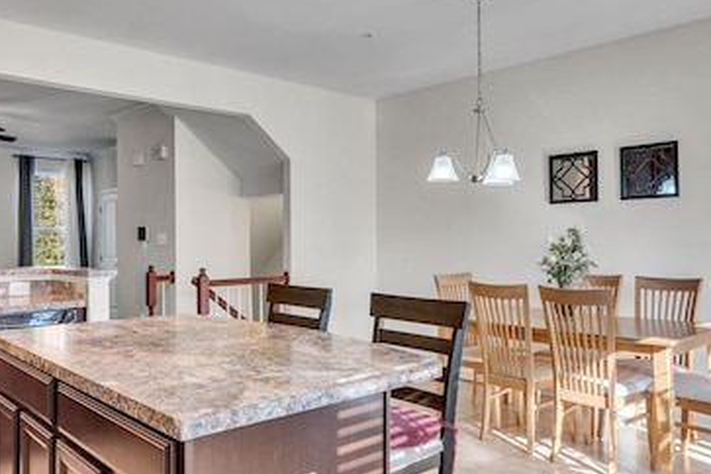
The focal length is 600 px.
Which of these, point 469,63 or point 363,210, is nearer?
point 469,63

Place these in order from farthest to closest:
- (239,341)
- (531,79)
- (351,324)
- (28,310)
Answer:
(351,324)
(531,79)
(28,310)
(239,341)

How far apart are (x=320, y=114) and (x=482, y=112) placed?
4.93 feet

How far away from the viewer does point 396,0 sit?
3.63 m

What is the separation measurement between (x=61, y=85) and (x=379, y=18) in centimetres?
219

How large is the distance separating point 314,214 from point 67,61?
247cm

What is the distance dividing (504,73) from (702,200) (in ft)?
5.98

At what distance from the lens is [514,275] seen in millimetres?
5011

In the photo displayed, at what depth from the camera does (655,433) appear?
3342mm

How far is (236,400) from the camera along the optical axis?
127 centimetres

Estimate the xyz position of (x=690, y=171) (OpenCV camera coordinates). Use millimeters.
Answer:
(2224, -440, 4156)

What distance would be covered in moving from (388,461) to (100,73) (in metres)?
3.65

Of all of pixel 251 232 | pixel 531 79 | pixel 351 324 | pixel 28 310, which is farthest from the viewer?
pixel 251 232

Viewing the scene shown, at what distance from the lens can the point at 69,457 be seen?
159 cm

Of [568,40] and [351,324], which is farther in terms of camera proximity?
[351,324]

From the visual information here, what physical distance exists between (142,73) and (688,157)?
12.7 ft

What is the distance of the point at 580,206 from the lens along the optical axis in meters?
4.67

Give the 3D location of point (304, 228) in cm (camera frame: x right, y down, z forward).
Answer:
(-48, -8, 554)

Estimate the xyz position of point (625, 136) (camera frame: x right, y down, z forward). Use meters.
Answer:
(1.93, -0.73, 4.44)

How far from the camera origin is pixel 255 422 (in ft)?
4.07

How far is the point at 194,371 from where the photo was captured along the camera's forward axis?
5.10 feet

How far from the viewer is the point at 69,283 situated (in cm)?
380
